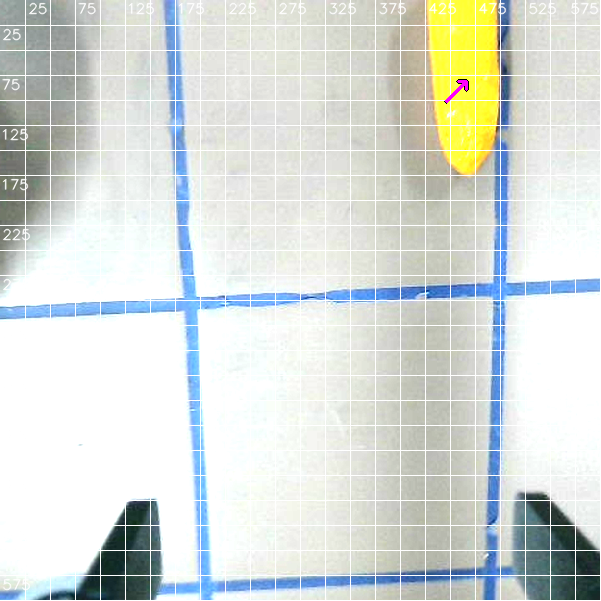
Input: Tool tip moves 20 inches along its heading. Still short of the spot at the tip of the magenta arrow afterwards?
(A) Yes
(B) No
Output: B
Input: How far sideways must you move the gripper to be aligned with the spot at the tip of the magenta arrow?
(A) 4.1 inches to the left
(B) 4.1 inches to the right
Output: B
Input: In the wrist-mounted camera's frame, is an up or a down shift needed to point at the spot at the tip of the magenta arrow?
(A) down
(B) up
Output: B
